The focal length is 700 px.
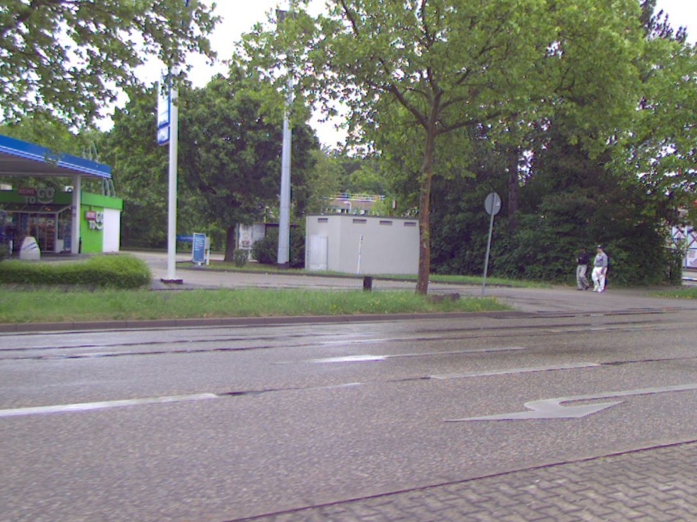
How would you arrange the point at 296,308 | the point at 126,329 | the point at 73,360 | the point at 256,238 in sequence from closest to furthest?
the point at 73,360 → the point at 126,329 → the point at 296,308 → the point at 256,238

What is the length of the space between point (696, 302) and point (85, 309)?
65.0 ft

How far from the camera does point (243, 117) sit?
1279 inches

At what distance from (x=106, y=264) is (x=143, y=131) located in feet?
47.4

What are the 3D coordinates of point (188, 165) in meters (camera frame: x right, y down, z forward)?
(-7.70, -4.40, 32.82)

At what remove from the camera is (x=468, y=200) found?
3644 centimetres

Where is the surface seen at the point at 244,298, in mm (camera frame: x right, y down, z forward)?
(-2475, 837, 16283)

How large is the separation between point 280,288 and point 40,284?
19.2 feet

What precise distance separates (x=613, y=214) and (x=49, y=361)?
28.8 m

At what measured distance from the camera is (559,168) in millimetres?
33983

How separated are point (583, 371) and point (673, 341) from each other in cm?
452

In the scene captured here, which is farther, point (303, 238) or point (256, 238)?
point (256, 238)

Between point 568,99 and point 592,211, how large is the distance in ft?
49.7

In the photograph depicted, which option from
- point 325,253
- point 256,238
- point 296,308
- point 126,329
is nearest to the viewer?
point 126,329

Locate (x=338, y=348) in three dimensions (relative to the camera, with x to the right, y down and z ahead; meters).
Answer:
(-0.16, 1.31, 10.82)

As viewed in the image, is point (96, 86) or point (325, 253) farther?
point (325, 253)

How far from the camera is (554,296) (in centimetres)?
2343

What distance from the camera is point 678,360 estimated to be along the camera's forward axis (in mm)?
10610

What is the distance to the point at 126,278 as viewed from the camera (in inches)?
765

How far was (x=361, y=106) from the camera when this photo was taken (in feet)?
67.1

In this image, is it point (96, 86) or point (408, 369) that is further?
point (96, 86)

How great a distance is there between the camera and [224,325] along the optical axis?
1440cm

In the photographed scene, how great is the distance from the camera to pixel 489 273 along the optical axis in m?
30.3
